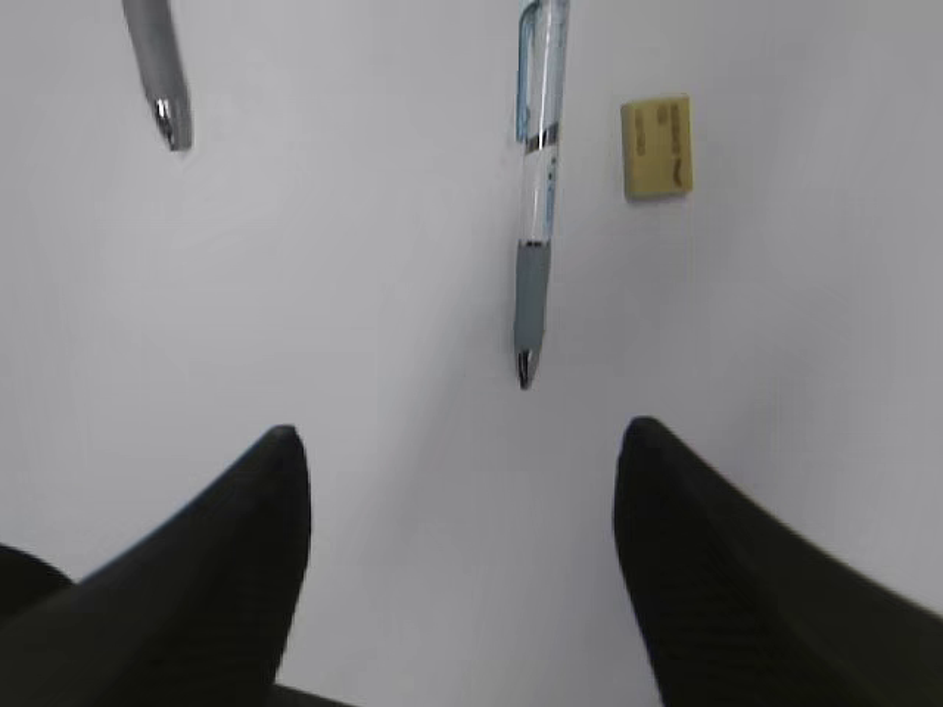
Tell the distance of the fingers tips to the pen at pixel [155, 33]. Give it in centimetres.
18.6

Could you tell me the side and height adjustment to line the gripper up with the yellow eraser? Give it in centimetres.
6.6 right / 3.4 up

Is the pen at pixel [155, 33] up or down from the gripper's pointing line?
up

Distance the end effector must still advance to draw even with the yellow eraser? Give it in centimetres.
14.8

